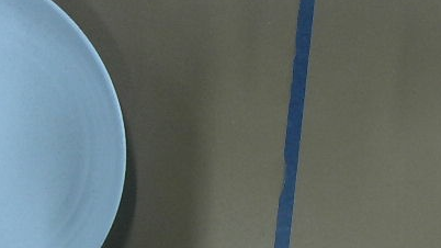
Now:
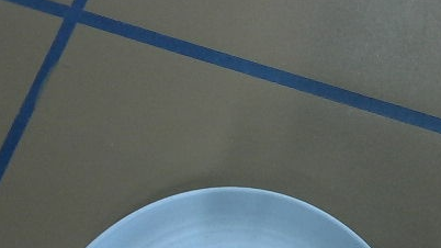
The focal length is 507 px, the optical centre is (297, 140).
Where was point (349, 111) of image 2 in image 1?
out of view
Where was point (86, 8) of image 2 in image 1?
out of view
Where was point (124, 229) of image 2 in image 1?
out of view
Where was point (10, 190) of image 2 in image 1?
out of view
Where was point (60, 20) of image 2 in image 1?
out of view
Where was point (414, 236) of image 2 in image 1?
out of view
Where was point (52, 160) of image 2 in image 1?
out of view
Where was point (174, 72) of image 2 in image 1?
out of view
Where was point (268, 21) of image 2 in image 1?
out of view
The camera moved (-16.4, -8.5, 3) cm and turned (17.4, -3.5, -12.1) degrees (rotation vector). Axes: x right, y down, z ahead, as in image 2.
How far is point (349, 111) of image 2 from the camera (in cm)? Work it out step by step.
In image 1: out of view, so can't triangulate
Estimated depth: about 34.4 cm
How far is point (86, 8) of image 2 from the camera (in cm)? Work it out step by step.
In image 1: out of view, so can't triangulate
Estimated depth: about 36.5 cm
